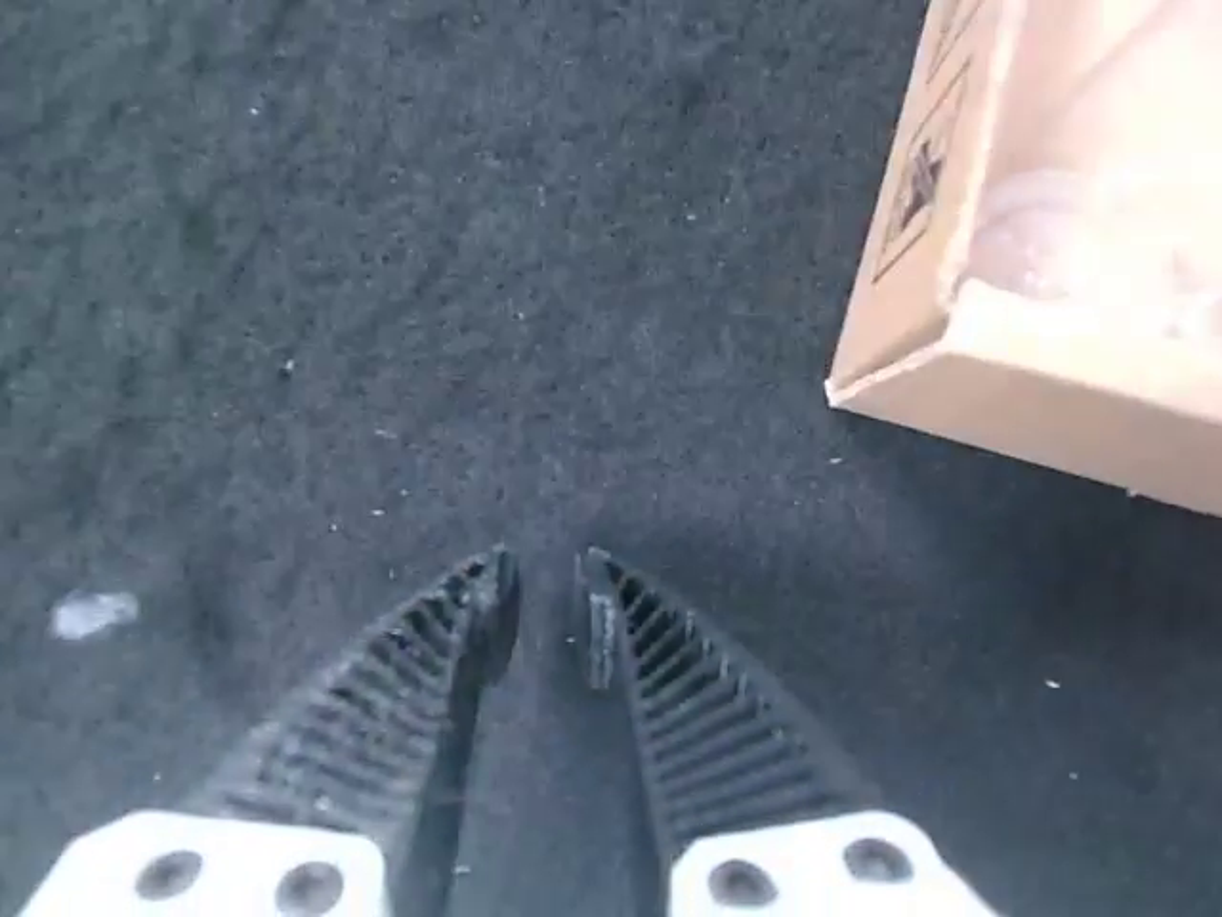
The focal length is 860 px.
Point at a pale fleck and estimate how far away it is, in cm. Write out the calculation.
Position in the image: (88, 612)
Edge pixels: (50, 616), (138, 616)
Apparent span = 138 - 50 = 88 px
True span: about 1.5 cm
Distance from the camera = focal length * true span / apparent span = 860 * 1.5 / 88 = 14.7 cm
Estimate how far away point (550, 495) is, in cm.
14.4
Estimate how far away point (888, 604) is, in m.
0.140
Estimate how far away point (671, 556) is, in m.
0.142
